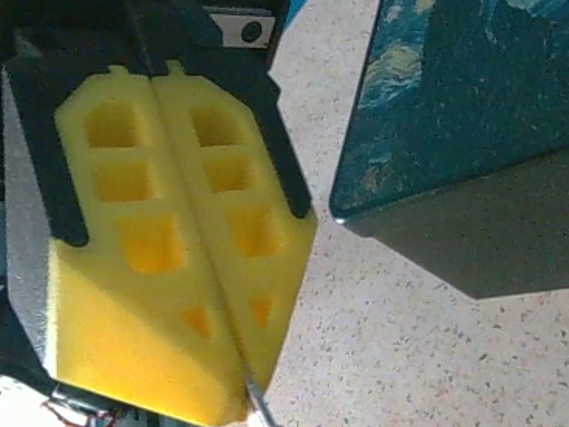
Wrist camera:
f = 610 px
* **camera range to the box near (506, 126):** 19 cm
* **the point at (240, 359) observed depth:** 10 cm
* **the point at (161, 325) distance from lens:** 9 cm
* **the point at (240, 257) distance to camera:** 11 cm
